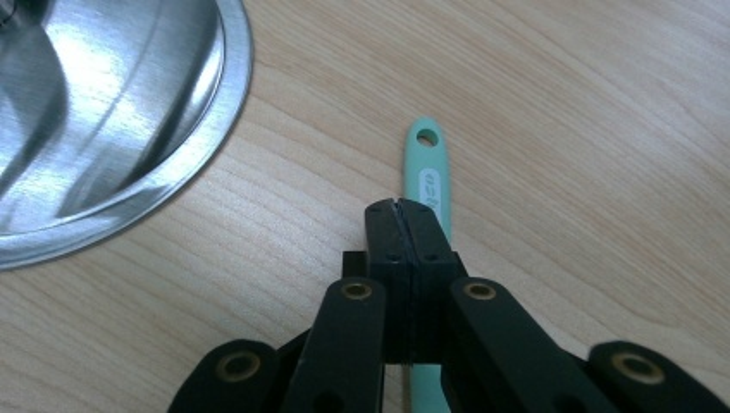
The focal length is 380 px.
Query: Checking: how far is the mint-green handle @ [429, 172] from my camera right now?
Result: 124 mm.
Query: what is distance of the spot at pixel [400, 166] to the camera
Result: 130 mm.
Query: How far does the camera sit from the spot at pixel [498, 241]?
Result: 125 mm.
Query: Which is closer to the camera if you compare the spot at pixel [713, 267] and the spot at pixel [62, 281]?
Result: The spot at pixel [62, 281].
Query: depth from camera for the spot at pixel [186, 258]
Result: 112 mm.
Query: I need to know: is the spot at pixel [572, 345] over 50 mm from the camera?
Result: Yes.
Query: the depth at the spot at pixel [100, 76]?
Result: 124 mm.
